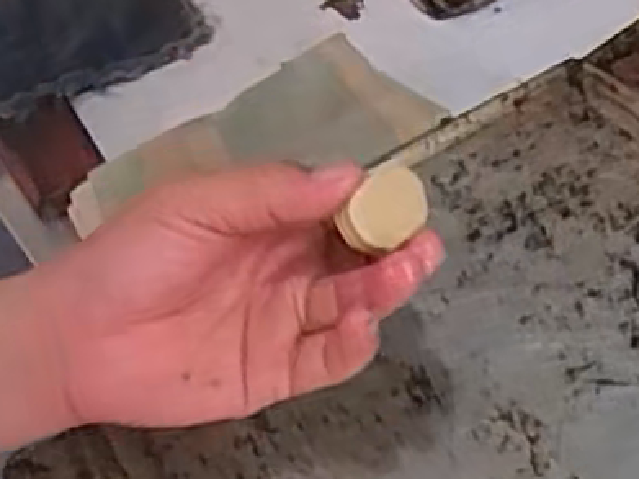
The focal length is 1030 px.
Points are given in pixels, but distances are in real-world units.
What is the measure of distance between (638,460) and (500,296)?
0.099 m

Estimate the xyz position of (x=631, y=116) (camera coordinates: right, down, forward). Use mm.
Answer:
(163, -64, 529)

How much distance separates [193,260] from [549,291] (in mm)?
185

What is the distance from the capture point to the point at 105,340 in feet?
1.212

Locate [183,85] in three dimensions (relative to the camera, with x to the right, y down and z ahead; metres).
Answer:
(-0.085, -0.098, 0.660)

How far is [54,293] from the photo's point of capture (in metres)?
0.371

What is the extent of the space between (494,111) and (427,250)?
0.230m

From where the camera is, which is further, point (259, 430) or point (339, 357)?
point (259, 430)

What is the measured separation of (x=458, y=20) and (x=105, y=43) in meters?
0.222

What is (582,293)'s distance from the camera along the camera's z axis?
469 mm

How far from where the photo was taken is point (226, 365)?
1.242 ft

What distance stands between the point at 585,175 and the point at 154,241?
0.246 meters

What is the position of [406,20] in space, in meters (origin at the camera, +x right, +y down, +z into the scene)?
(0.056, -0.141, 0.657)

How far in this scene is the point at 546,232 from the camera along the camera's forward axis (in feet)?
1.624

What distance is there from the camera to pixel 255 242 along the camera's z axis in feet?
1.289

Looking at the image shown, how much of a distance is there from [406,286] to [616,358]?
16.1 centimetres

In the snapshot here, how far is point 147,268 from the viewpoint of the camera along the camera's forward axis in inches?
14.34

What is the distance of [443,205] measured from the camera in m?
0.514

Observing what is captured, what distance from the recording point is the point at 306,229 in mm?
392
